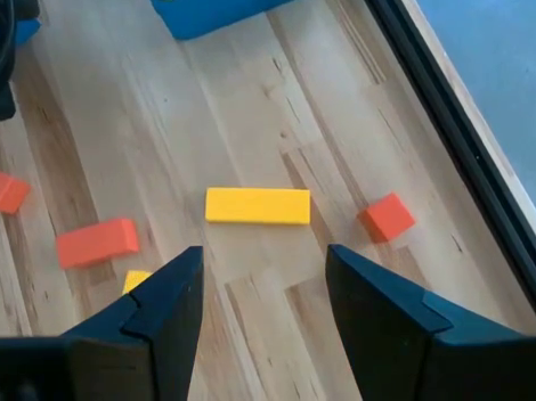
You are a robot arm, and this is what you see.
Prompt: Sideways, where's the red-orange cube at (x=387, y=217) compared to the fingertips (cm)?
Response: right by 11.2

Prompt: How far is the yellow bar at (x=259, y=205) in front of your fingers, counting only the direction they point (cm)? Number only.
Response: 20.3

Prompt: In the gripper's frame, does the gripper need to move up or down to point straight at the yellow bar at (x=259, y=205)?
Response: down

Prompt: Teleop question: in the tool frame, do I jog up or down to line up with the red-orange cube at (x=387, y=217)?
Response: down

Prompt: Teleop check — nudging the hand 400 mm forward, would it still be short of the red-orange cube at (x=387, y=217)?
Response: no

